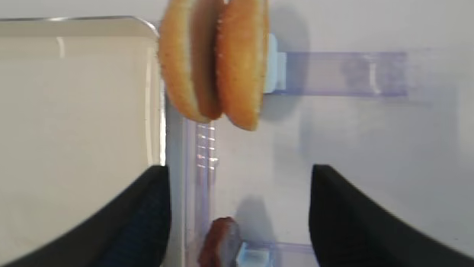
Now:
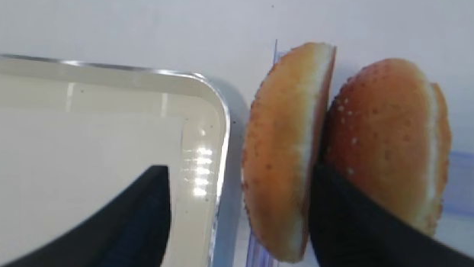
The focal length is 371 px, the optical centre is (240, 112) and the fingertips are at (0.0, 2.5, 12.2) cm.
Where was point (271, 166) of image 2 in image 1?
[169, 54]
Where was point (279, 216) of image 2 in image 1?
[178, 84]
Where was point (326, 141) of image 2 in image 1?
[213, 40]
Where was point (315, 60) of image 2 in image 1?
out of view
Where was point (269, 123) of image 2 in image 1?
[166, 30]
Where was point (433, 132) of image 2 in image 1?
[258, 22]
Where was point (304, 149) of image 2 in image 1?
[185, 40]
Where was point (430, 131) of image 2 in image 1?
[256, 22]
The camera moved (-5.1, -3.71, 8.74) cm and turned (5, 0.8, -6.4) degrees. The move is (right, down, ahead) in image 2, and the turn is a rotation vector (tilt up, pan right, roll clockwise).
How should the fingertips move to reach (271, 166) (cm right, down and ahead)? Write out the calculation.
In image 1: (169, 54)
Lens distortion: small
Corrected for the turn = (169, 54) rotated by (-5, -0.8, 6.4) degrees = (169, 79)
Parallax in x = 169 - 271 = -102 px
Pixels from centre = 169 - 240 = -71 px
Depth = (focal length * move right - pixels from centre * move ahead) / parallax = (371 * (-5.1) - (-71) * 8.74) / (-102) = (-1892.1 - (-620.54)) / (-102) = -1271.56 / (-102) = 12.5 cm
Right of the camera = (x - centre x) * depth / focal length = (271 - 240) * 12.5 / 371 = 1.0 cm
Down from the camera = (y - centre y) * depth / focal length = (166 - 112) * 12.5 / 371 = 1.8 cm
Offset = (right, down, depth) - fingertips = (1.0, 1.8, 12.5) - (0.0, 2.5, 12.2) = (1.0, -0.7, 0.3) cm
Between the fingers? yes
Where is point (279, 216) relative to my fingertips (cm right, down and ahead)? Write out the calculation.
In image 1: (178, 84)
Lens distortion: small
Corrected for the turn = (178, 84) rotated by (-5, -0.8, 6.4) degrees = (175, 109)
Parallax in y = 109 - 216 = -107 px
Pixels from centre = 109 - 112 = -3 px
Depth = (focal length * move down - pixels from centre * move ahead) / parallax = (371 * (-3.71) - (-3) * 8.74) / (-107) = (-1376.41 - (-26.22)) / (-107) = -1350.19 / (-107) = 12.6 cm
Right of the camera = (x - centre x) * depth / focal length = (279 - 240) * 12.6 / 371 = 1.3 cm
Down from the camera = (y - centre y) * depth / focal length = (216 - 112) * 12.6 / 371 = 3.5 cm
Offset = (right, down, depth) - fingertips = (1.3, 3.5, 12.6) - (0.0, 2.5, 12.2) = (1.3, 1.0, 0.4) cm
Between the fingers? maybe
